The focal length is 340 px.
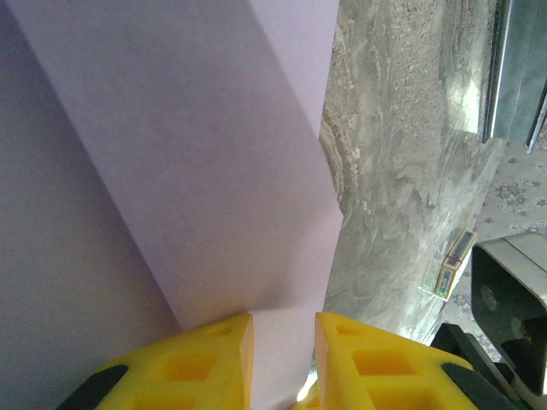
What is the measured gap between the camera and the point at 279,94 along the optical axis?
0.276 feet

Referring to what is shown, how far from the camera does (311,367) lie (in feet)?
0.575

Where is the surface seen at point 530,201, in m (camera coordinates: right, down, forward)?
(0.434, -0.007, 0.569)

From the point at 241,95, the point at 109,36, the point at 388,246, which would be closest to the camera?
the point at 109,36

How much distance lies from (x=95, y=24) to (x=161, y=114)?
0.017 metres

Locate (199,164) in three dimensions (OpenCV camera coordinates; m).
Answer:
(-0.017, -0.009, 0.072)

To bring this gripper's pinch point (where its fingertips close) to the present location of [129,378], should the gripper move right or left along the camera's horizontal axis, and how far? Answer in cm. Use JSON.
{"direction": "left", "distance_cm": 2.8}

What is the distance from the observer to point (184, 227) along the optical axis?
74 millimetres

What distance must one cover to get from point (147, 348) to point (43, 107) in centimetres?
5.0

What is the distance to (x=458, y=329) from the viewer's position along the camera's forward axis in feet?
0.536

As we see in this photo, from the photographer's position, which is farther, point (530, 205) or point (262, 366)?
point (530, 205)

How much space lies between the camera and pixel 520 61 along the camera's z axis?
245mm

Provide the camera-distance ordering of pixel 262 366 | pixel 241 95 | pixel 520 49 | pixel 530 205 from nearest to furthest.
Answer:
1. pixel 241 95
2. pixel 262 366
3. pixel 520 49
4. pixel 530 205

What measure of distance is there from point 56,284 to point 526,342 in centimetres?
13.7

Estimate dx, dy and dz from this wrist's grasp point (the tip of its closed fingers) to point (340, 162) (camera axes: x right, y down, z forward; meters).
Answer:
(0.022, -0.051, 0.030)

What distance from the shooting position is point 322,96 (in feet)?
0.325

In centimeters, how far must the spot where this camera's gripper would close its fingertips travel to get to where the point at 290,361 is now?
6.7

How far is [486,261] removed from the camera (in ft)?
0.402

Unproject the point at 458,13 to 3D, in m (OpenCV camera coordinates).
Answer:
(0.090, -0.095, 0.164)

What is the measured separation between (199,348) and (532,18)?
0.275m

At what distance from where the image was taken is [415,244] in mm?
269

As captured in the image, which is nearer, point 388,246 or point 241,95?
point 241,95

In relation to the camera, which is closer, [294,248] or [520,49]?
[294,248]

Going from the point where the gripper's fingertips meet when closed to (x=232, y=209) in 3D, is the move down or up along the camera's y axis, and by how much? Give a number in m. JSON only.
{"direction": "up", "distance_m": 0.034}

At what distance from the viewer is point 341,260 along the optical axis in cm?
15.6

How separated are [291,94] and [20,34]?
5.8 centimetres
